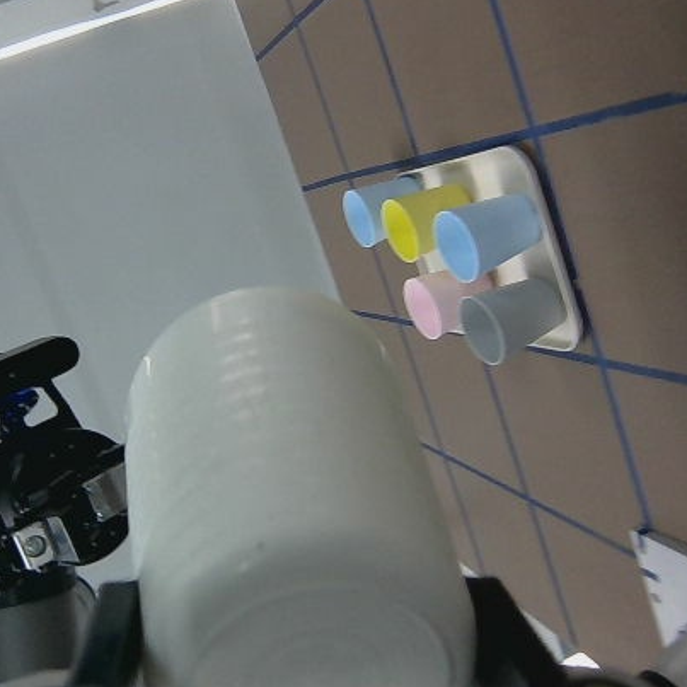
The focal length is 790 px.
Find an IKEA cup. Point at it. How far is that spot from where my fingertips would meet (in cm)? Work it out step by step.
Where the fingertips would meet: at (300, 619), depth ≈ 16.0 cm
IKEA cup: at (479, 236), depth ≈ 76.4 cm
Forward = object depth - fingertip depth = 76.4 - 16.0 = 60.4 cm
Right of the fingertips ≈ 21.7 cm
Down from the fingertips ≈ -15.2 cm
Distance = √(forward² + right² + down²) = √(60.4² + 21.7² + (-15.2)²) = 66.0 cm
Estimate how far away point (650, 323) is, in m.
0.697
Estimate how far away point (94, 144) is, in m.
2.324
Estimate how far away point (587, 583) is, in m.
0.996
